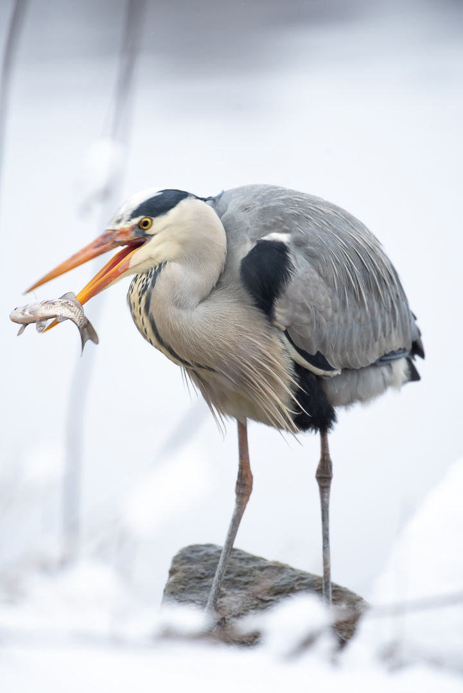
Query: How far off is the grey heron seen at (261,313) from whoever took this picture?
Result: About 1.10 m
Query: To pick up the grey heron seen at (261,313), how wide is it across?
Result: About 0.32 m
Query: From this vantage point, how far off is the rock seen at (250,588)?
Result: About 1.30 m
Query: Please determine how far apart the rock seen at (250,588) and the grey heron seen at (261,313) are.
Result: About 0.38 m
